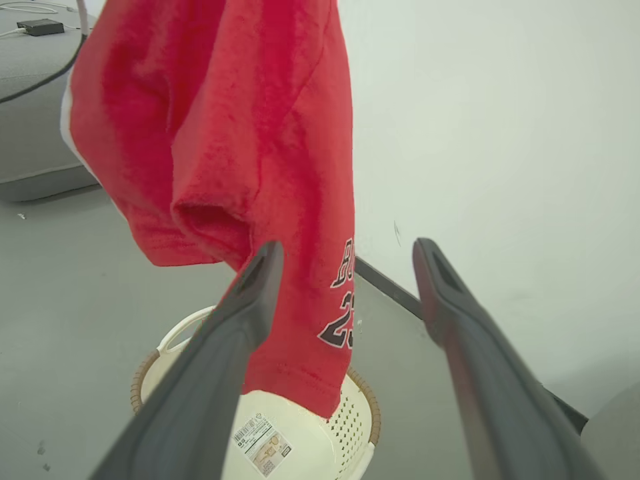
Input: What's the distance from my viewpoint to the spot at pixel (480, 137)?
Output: Somewhere near 508 mm.
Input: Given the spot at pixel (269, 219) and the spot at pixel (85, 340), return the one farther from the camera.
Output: Looks like the spot at pixel (85, 340).
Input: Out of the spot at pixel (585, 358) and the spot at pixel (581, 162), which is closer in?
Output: The spot at pixel (581, 162) sits closer.
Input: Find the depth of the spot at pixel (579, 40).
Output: About 378 mm from the camera.
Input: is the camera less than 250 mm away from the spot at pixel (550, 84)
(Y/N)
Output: N
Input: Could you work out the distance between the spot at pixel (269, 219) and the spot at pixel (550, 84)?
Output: They're about 479 mm apart.
